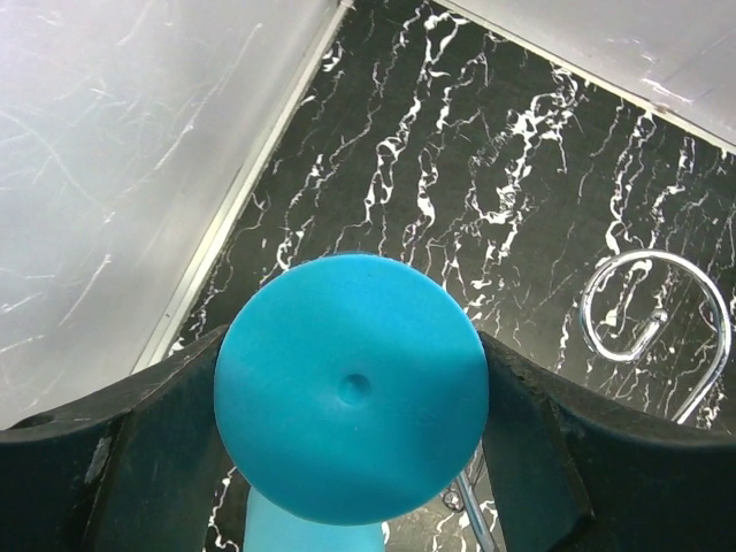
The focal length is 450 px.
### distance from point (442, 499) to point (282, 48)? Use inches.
19.6

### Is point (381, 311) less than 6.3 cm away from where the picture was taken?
No

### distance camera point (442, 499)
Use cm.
46.6

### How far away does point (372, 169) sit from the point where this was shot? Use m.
0.497

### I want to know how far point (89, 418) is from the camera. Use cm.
7.3

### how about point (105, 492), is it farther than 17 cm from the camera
No

